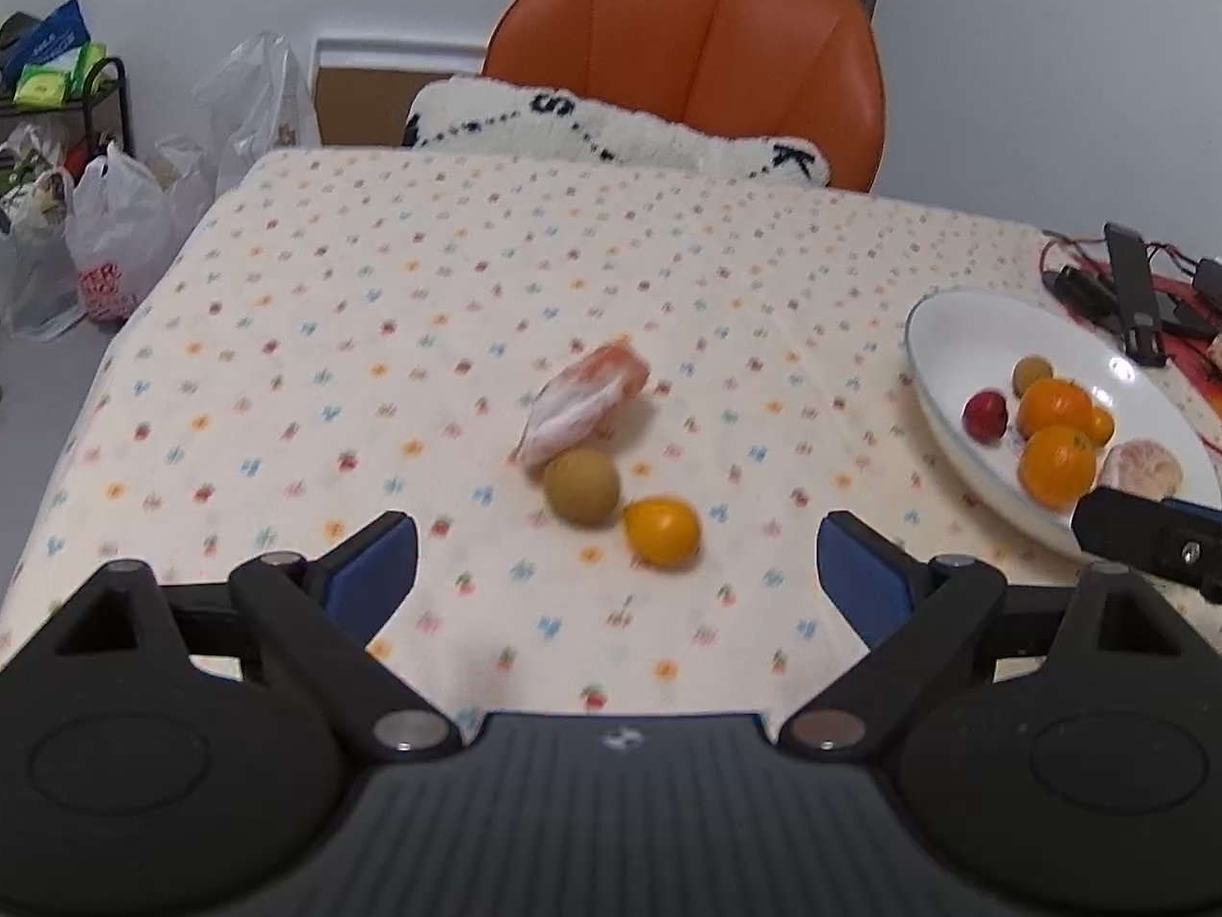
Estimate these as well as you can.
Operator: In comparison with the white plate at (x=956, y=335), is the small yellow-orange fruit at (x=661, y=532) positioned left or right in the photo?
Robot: left
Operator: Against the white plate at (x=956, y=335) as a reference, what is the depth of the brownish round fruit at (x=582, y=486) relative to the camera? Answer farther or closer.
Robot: closer
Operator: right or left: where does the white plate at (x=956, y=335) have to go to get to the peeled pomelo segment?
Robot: left
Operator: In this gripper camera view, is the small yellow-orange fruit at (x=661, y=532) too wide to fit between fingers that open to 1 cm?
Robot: yes
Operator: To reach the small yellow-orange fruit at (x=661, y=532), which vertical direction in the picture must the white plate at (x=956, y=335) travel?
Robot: down
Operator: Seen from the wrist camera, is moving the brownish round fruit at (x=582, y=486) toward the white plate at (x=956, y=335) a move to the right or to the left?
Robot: right
